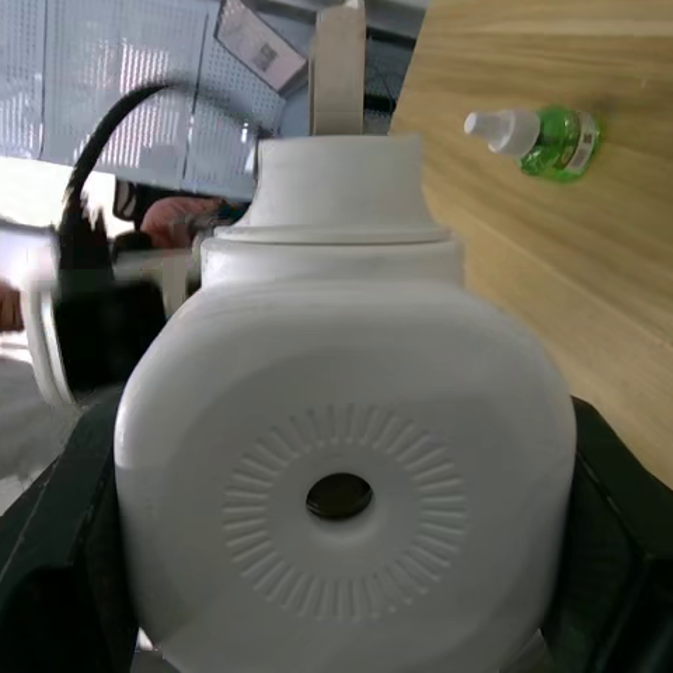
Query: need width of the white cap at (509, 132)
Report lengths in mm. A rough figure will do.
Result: 25 millimetres.
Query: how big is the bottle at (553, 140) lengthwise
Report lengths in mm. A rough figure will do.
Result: 82 millimetres.
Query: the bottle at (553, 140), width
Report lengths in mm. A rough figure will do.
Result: 36 millimetres.
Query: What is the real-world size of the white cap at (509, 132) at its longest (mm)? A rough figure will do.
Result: 43 millimetres.
